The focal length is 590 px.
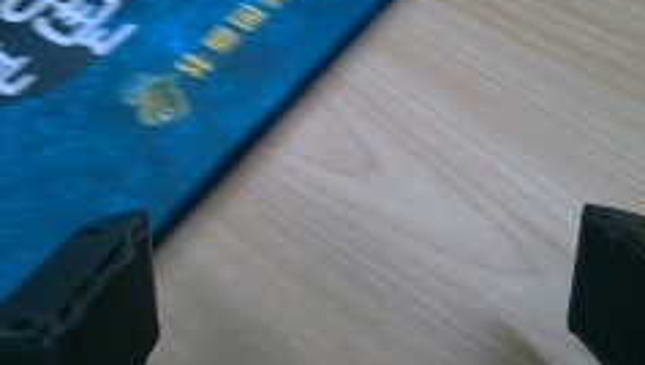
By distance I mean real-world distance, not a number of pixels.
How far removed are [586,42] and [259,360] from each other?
0.11 m

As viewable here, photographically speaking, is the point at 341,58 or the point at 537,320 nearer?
the point at 537,320

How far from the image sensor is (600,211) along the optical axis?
8.6 cm

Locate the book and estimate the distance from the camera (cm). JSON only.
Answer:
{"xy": [53, 47], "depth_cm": 14.0}

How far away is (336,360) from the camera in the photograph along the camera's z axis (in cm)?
11.0

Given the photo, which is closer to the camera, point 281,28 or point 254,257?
point 254,257

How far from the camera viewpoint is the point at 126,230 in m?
0.08

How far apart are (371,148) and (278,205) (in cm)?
2.5

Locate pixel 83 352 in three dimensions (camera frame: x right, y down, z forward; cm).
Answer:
(-2.7, 1.9, 6.5)

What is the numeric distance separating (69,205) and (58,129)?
0.02 m

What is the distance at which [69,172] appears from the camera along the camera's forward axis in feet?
0.40

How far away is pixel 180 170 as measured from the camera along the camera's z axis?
12.4 cm

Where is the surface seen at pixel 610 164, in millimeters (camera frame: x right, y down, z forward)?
(65, -4, 133)

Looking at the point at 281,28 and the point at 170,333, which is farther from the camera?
the point at 281,28

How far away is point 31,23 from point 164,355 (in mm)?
89

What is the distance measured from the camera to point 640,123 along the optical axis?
5.49 inches

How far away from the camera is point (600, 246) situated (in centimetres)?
8.3

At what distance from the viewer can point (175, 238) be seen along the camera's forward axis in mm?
123
